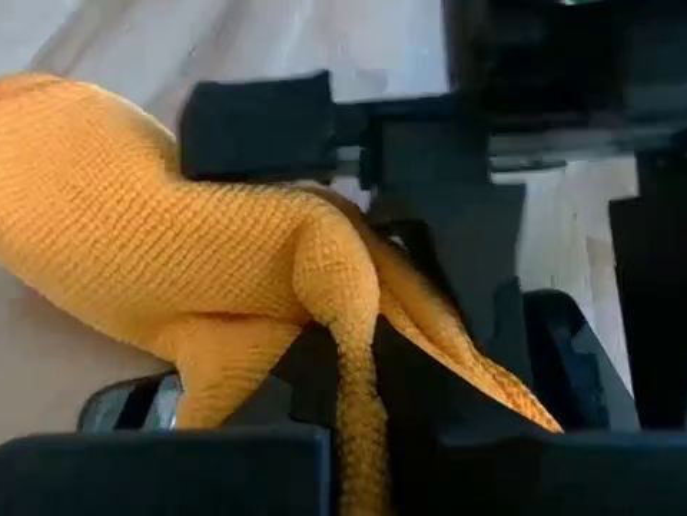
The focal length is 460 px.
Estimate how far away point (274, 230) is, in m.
0.103
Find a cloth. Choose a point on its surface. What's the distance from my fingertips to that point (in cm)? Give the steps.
Where the fingertips would meet: pixel (359, 338), depth ≈ 10.9 cm
Cloth: pixel (172, 258), depth ≈ 10.4 cm
Forward = object depth − fingertip depth = 10.4 − 10.9 = -0.5 cm
Right of the fingertips ≈ -4.2 cm
Down from the fingertips ≈ -1.9 cm
Straight-line distance = √(forward² + right² + down²) = √((-0.5)² + (-4.2)² + (-1.9)²) = 4.6 cm
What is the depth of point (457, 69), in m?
0.111
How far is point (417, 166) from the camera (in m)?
0.108
